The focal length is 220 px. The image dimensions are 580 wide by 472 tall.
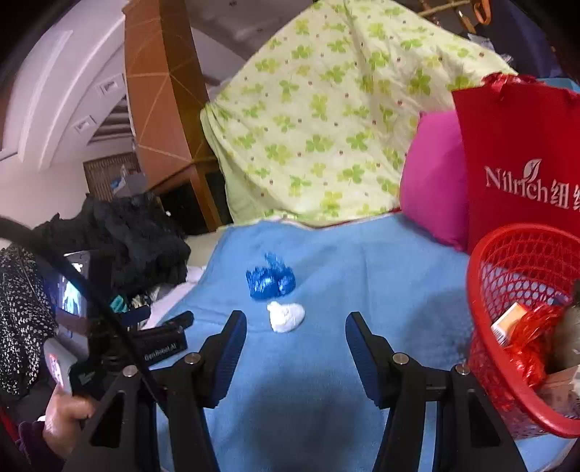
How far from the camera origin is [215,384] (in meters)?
0.068

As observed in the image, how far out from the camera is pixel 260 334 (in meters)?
0.380

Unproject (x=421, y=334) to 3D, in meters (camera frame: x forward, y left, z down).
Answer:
(0.257, -0.175, 0.109)

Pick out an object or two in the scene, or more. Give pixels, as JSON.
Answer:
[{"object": "red basket", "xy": [522, 326]}]

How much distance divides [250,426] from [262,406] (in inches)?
1.30

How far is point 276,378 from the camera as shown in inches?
10.80

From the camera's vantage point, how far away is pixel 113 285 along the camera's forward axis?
0.539m

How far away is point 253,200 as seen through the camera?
1.177 m

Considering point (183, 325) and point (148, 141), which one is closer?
point (183, 325)

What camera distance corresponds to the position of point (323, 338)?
0.323 meters

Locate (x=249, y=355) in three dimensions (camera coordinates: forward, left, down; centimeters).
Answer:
(33.2, 7.2, 16.4)

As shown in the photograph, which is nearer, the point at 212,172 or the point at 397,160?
the point at 397,160

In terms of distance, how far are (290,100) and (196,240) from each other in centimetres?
84.6

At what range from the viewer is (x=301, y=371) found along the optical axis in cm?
27.4

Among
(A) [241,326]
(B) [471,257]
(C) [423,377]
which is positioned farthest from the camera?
(B) [471,257]

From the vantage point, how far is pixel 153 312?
0.593 metres

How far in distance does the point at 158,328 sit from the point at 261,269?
300 millimetres

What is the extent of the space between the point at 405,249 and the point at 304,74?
1001 millimetres
